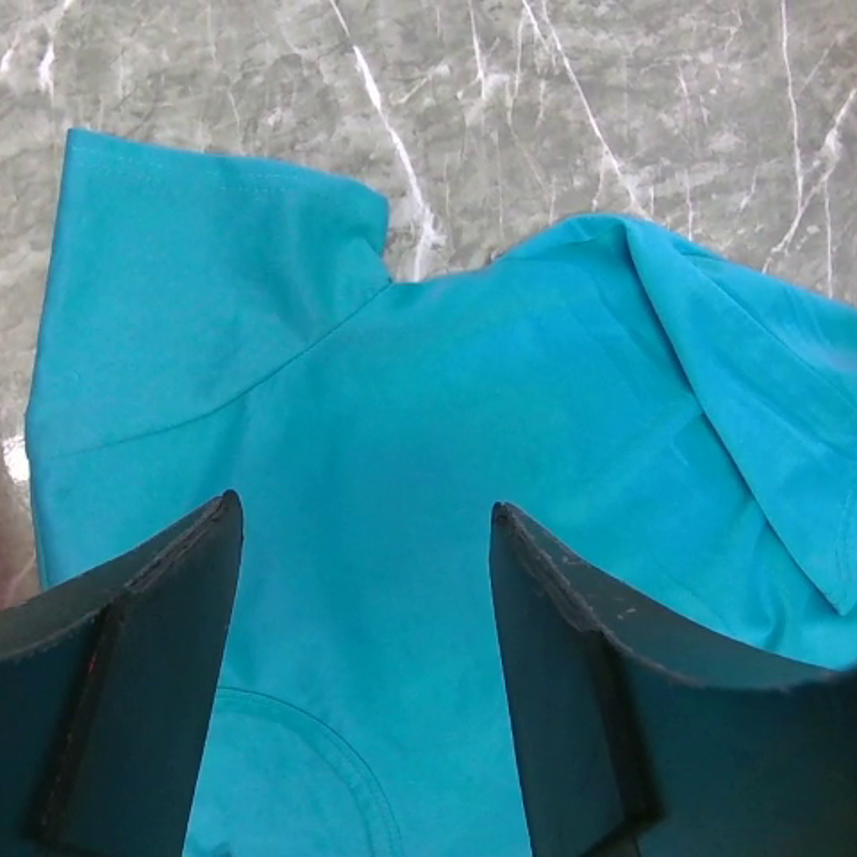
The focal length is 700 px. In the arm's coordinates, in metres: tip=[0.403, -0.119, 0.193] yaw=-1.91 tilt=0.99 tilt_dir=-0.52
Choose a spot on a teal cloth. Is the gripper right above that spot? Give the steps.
Teal cloth: pixel (741, 441)
Spot straight below the gripper: (277, 500)
Gap right in the picture: about 0.250 m
Gap up in the picture: about 0.034 m
Picture right, in the arm's axes = (cos(yaw), sin(yaw)) = (cos(-1.91), sin(-1.91)) = (-0.333, -0.943)
Picture up, in the arm's axes = (-sin(yaw), cos(yaw)) = (0.943, -0.333)
Move = gap right * picture right + gap up * picture up = 0.250 * (-0.333, -0.943) + 0.034 * (0.943, -0.333) = (-0.051, -0.247) m
Goal = tip + move = (0.403, -0.119) + (-0.051, -0.247) = (0.352, -0.366) m
Length of the move = sqrt((-0.051)^2 + (-0.247)^2) = 0.252 m
Lined up (within 0.02 m)? 0.252 >= 0.02, so no
